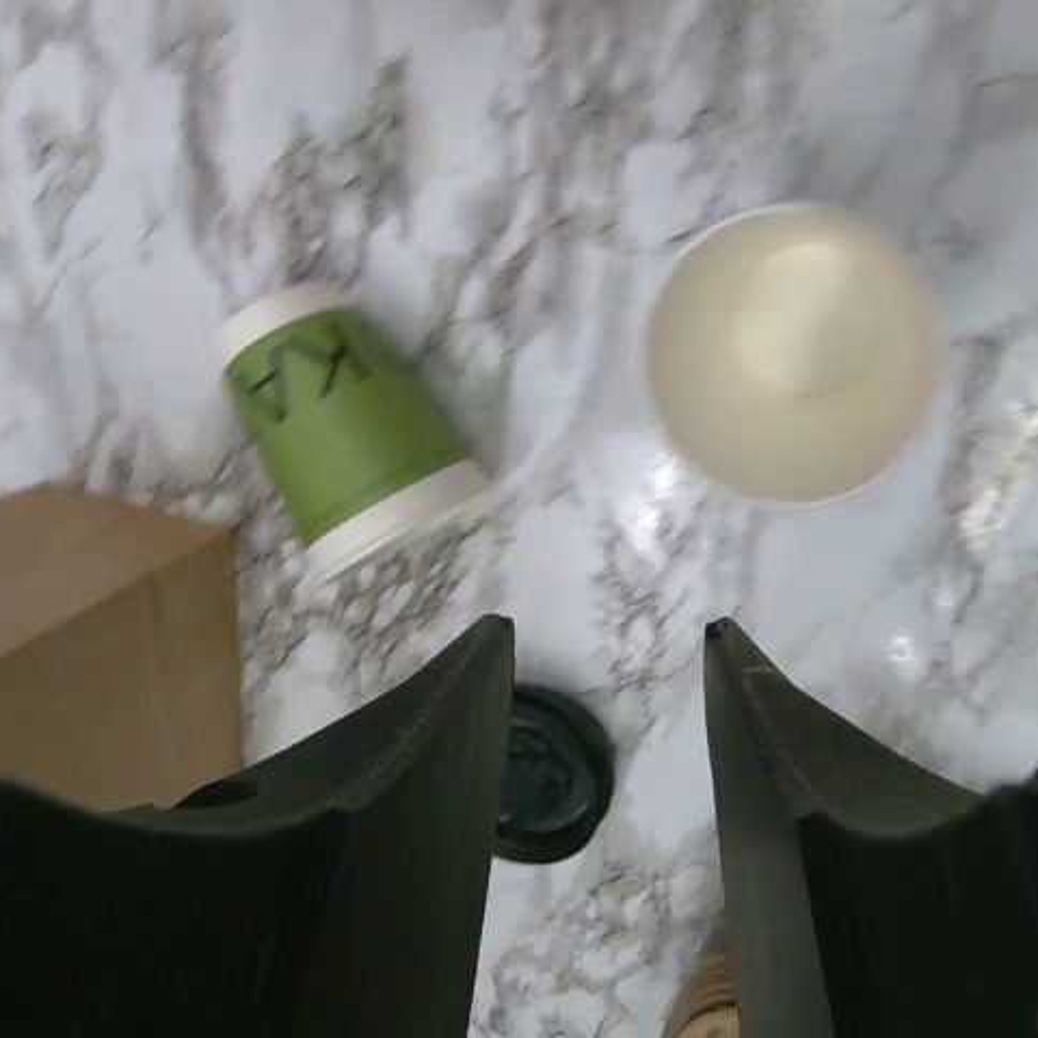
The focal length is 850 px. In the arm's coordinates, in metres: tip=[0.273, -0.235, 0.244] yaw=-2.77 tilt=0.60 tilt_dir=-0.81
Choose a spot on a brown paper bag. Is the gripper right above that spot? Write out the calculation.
Brown paper bag: pixel (76, 628)
Spot straight below the gripper: (724, 466)
Gap right in the image ≈ -0.275 m
Gap up in the image ≈ -0.086 m
Image right, in the arm's axes = (cos(yaw), sin(yaw)) = (cos(-2.77), sin(-2.77)) = (-0.932, -0.363)
Image up, in the arm's axes = (-sin(yaw), cos(yaw)) = (0.363, -0.932)
Move = gap right × image right + gap up × image up = -0.275 × (-0.932, -0.363) + (-0.086) × (0.363, -0.932) = (0.225, 0.180) m
Goal = tip + move = (0.273, -0.235) + (0.225, 0.180) = (0.498, -0.055) m
Distance to move = √(0.225² + 0.180²) = 0.288 m
Lined up (within 0.02 m)? 0.288 ≥ 0.02, so no
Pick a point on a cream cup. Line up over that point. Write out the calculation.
Cream cup: pixel (794, 353)
Spot straight below the gripper: (724, 466)
Gap right in the image ≈ 0.011 m
Gap up in the image ≈ 0.023 m
Image right, in the arm's axes = (cos(yaw), sin(yaw)) = (cos(-2.77), sin(-2.77)) = (-0.932, -0.363)
Image up, in the arm's axes = (-sin(yaw), cos(yaw)) = (0.363, -0.932)
Move = gap right × image right + gap up × image up = 0.011 × (-0.932, -0.363) + 0.023 × (0.363, -0.932) = (-0.002, -0.025) m
Goal = tip + move = (0.273, -0.235) + (-0.002, -0.025) = (0.271, -0.260) m
Distance to move = √((-0.002)² + (-0.025)²) = 0.025 m
Already lined up (within 0.02 m)? 0.025 ≥ 0.02, so no
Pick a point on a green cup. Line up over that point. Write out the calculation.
Green cup: pixel (351, 433)
Spot straight below the gripper: (724, 466)
Gap right in the image ≈ -0.155 m
Gap up in the image ≈ -0.004 m
Image right, in the arm's axes = (cos(yaw), sin(yaw)) = (cos(-2.77), sin(-2.77)) = (-0.932, -0.363)
Image up, in the arm's axes = (-sin(yaw), cos(yaw)) = (0.363, -0.932)
Move = gap right × image right + gap up × image up = -0.155 × (-0.932, -0.363) + (-0.004) × (0.363, -0.932) = (0.143, 0.060) m
Goal = tip + move = (0.273, -0.235) + (0.143, 0.060) = (0.416, -0.175) m
Distance to move = √(0.143² + 0.060²) = 0.155 m
Already lined up (within 0.02 m)? 0.155 ≥ 0.02, so no
